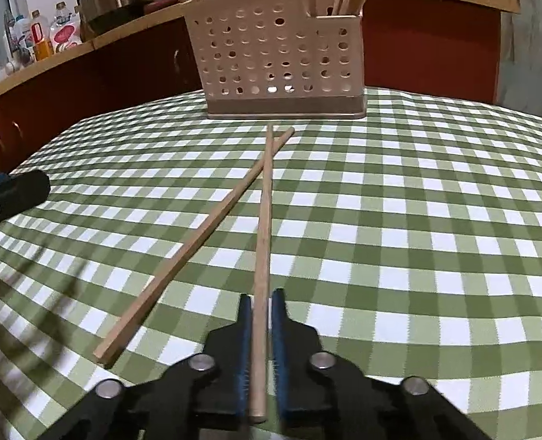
Looking at the surface at [65, 105] and the surface at [235, 262], the one further back is the surface at [65, 105].
From where the picture was taken, the surface at [447, 360] is about 9.6 cm away.
The surface at [347, 155] is at a depth of 22.8 cm.
The estimated depth of the surface at [429, 100] from the camera is 31.7 cm.
